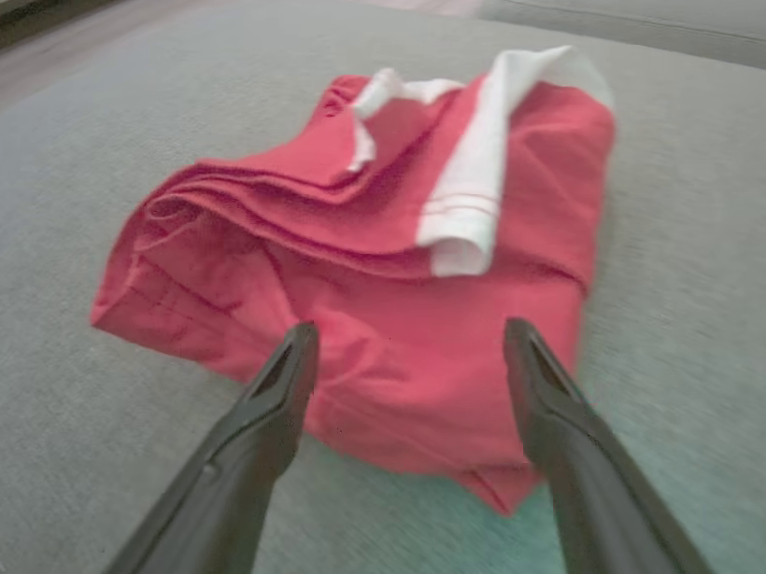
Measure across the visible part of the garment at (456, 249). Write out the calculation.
True span ~ 12.2 cm
Endpoints: (220, 160), (584, 298)
Apparent span = sqrt((584 - 220)**2 + (298 - 160)**2) = 389 px
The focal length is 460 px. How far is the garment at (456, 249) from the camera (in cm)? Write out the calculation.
Distance from the camera = focal length * true span / apparent span = 460 * 12.2 / 389 = 14.4 cm
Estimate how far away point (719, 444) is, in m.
0.133
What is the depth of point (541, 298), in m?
0.143
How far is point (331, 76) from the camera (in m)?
0.313
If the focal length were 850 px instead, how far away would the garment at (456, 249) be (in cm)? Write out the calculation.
Distance from the camera = focal length * true span / apparent span = 850 * 12.2 / 389 = 26.7 cm
